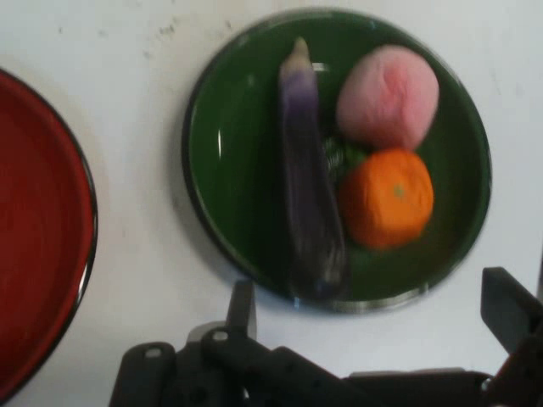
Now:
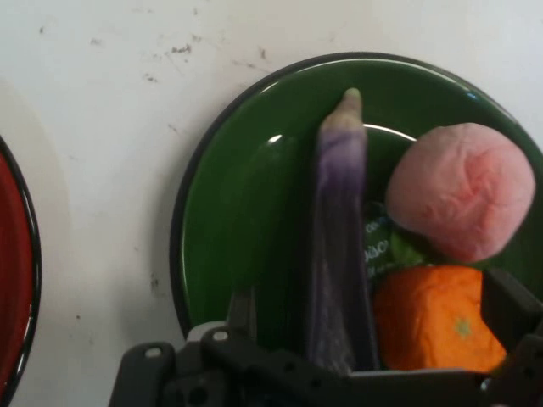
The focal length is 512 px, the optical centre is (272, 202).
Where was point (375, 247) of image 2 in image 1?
[334, 157]
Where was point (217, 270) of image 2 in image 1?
[218, 185]
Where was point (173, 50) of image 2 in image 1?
[161, 31]
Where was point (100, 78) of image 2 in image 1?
[109, 59]
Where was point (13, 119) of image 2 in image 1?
[51, 97]
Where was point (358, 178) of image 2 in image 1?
[313, 104]
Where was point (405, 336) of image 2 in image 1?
[359, 205]
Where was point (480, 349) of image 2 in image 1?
[413, 204]
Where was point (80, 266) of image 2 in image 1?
[118, 195]
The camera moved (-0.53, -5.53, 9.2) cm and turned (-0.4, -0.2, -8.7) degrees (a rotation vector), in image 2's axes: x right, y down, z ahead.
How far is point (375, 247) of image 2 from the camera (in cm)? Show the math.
Match in image 1: (334, 157)
Lens distortion: small
Without the rotation = (334, 157) rotated by (0.4, 0.2, 8.7) degrees = (342, 163)
Parallax in y = 163 - 247 = -84 px
Pixels from centre = 163 - 202 = -39 px
Depth = (focal length * move down - pixels from centre * move ahead) / parallax = (512 * (-5.53) - (-39) * 9.2) / (-84) = (-2831.36 - (-358.8)) / (-84) = -2472.56 / (-84) = 29.4 cm
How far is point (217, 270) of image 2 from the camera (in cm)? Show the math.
Match in image 1: (218, 185)
Lens distortion: small
Without the rotation = (218, 185) rotated by (0.4, 0.2, 8.7) degrees = (223, 174)
Parallax in y = 174 - 270 = -96 px
Pixels from centre = 174 - 202 = -28 px
Depth = (focal length * move down - pixels from centre * move ahead) / parallax = (512 * (-5.53) - (-28) * 9.2) / (-96) = (-2831.36 - (-257.6)) / (-96) = -2573.76 / (-96) = 26.8 cm
